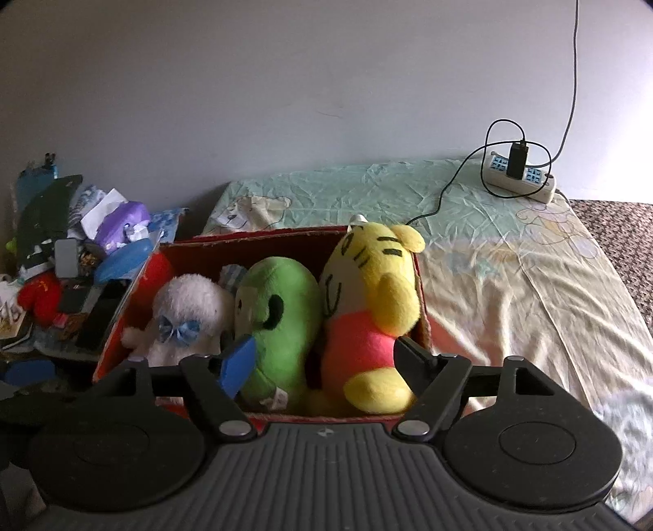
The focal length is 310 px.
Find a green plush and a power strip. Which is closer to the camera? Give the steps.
Green plush: pixel (277, 295), depth: about 21.5 cm
Power strip: pixel (495, 166), depth: about 53.8 cm
Compare the depths: 21.5 < 53.8
Closer to the camera: green plush
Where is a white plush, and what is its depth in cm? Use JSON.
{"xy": [189, 297], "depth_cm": 22.7}
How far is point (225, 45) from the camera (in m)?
0.466
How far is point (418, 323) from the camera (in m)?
0.218
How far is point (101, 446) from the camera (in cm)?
4.0
